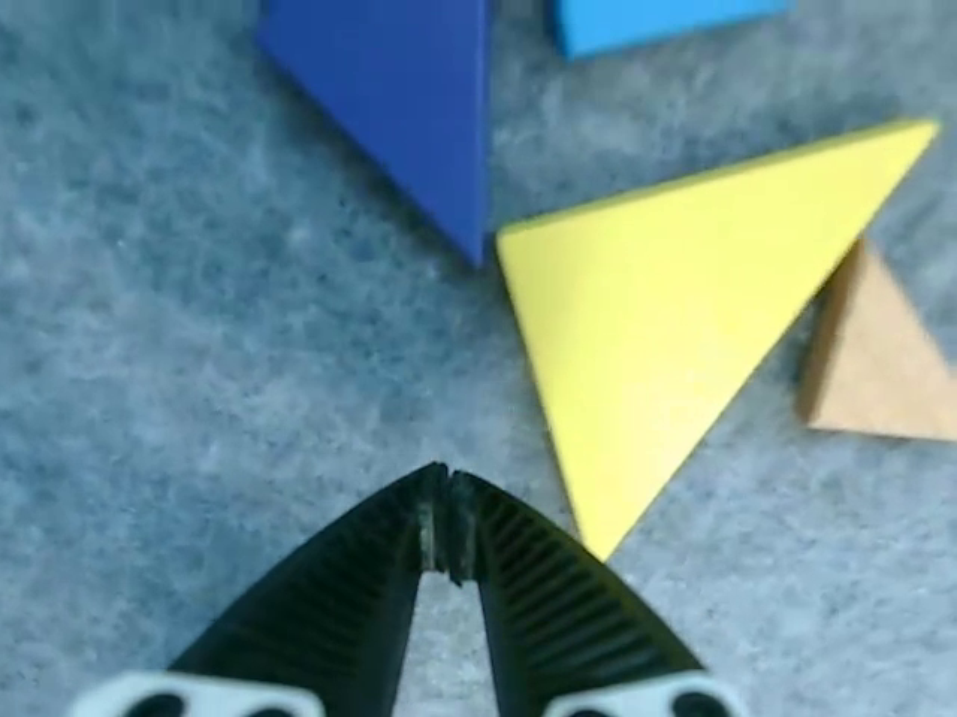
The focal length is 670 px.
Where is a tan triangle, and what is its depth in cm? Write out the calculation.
Position in the image: (875, 360)
Endpoints: (875, 433), (891, 273)
Apparent size = √((891 - 875)² + (433 - 273)²) = 161 px
Physical size ≈ 2.9 cm
Depth = focal length · physical size / apparent size = 670 · 2.9 / 161 = 12.1 cm
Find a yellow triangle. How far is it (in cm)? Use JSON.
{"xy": [673, 306], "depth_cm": 11.3}
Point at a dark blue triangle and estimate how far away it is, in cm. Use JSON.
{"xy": [397, 90], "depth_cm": 10.1}
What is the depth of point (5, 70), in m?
0.11
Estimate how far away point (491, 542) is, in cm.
10.5
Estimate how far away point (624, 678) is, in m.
0.08
